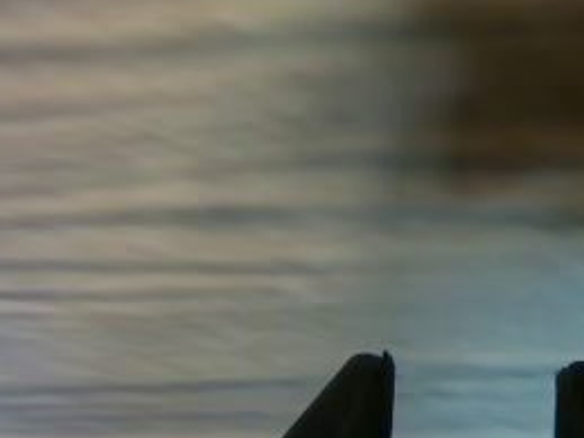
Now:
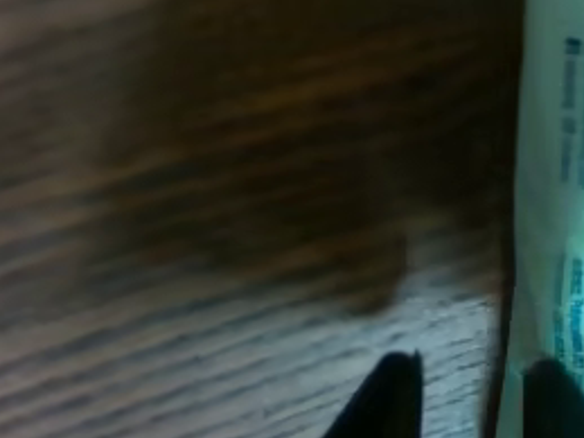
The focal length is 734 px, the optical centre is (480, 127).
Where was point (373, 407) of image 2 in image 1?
on the gripper
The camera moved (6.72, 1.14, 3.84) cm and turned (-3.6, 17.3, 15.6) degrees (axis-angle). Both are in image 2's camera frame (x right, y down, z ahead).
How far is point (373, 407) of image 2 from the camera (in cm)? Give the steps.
Same point in image 1: it moves with the camera, so can't triangulate
Depth by eye ≈ 7.7 cm
